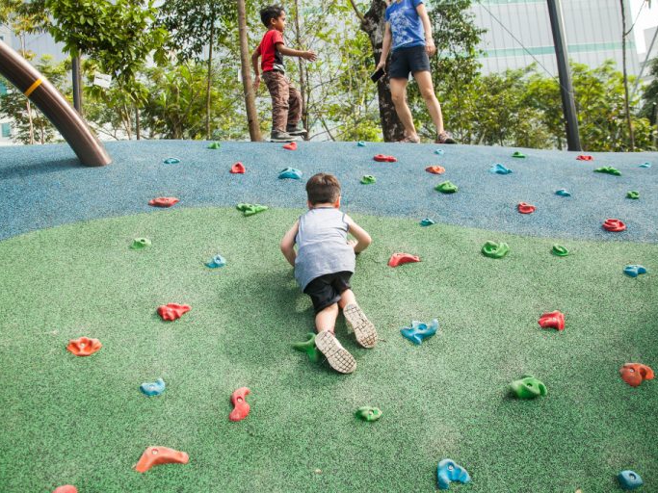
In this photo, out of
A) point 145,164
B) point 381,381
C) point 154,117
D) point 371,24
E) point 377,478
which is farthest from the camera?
point 154,117

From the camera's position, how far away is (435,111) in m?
6.44

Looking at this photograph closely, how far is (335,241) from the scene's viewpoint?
3020 millimetres

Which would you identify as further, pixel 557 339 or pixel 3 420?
pixel 557 339

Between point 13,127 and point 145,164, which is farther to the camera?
point 13,127

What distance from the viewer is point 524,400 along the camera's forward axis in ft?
8.16

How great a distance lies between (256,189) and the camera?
185 inches

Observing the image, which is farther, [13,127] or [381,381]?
[13,127]

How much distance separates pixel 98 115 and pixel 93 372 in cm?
2279

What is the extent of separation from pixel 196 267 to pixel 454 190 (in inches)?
105

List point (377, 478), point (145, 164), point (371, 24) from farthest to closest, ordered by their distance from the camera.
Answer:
point (371, 24), point (145, 164), point (377, 478)

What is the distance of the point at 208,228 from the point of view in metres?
3.93

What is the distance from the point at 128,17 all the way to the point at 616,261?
24.8ft

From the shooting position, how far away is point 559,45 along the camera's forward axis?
350 inches

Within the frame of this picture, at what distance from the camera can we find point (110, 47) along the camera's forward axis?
771 centimetres

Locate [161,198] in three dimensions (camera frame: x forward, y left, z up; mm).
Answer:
(4310, 1484, 422)

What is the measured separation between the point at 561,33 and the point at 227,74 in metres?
13.0

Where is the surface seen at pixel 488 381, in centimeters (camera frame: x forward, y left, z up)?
(259, -84, -71)

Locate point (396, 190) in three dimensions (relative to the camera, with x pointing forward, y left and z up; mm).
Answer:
(4850, -666, 557)

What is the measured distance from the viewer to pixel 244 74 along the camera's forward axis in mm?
8721

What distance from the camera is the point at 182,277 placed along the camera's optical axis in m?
3.33

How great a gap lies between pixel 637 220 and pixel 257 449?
3846 millimetres

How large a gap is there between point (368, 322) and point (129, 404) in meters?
1.31
